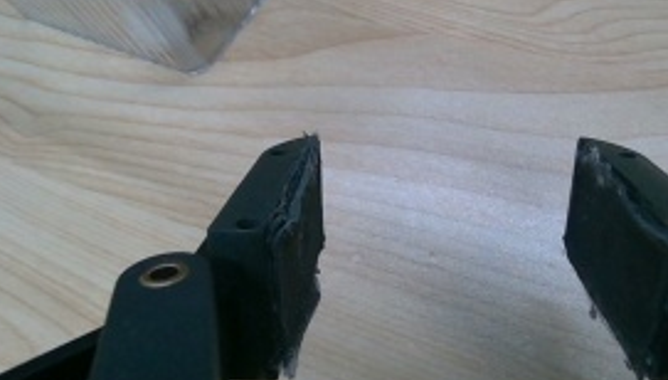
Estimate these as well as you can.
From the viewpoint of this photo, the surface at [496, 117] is 15 centimeters away.
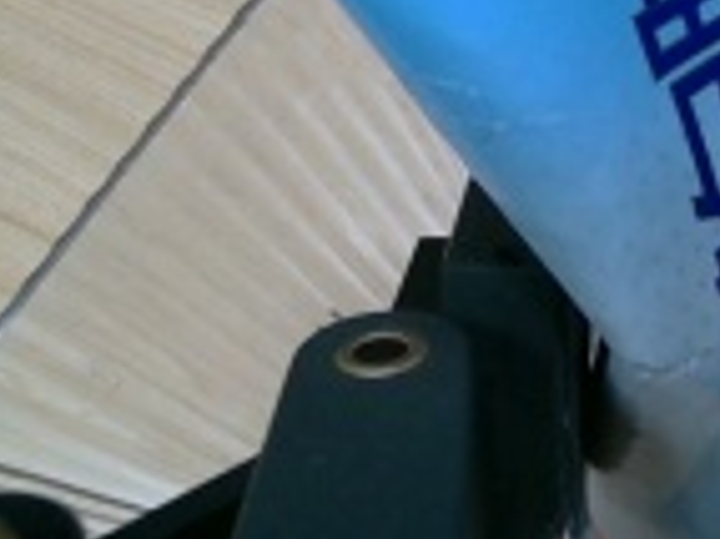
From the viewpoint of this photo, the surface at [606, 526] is 9 centimeters away.
